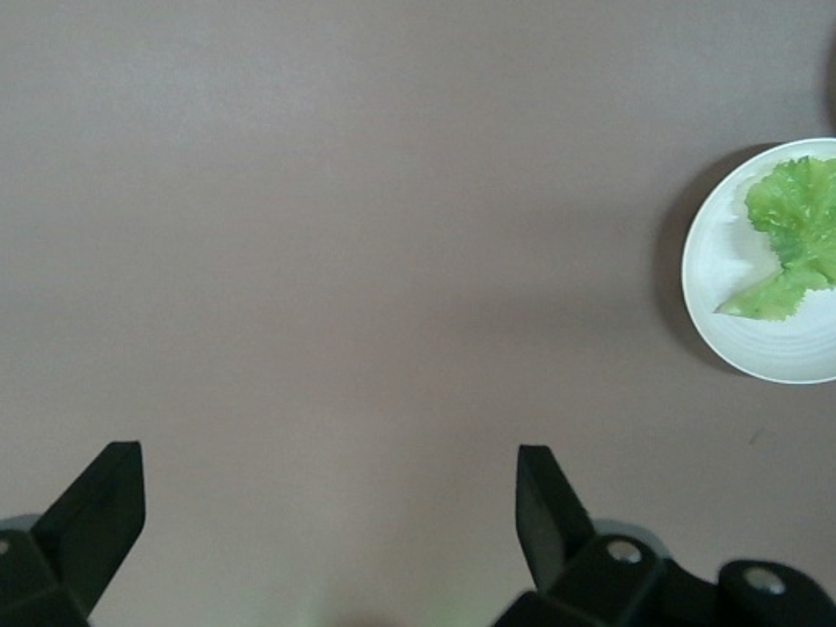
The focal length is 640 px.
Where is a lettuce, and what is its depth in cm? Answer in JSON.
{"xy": [813, 234], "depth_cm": 56.5}
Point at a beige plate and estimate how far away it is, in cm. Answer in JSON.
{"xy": [756, 335], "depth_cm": 59.2}
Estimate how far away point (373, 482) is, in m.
0.65
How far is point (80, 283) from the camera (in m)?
0.64
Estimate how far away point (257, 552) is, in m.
0.68
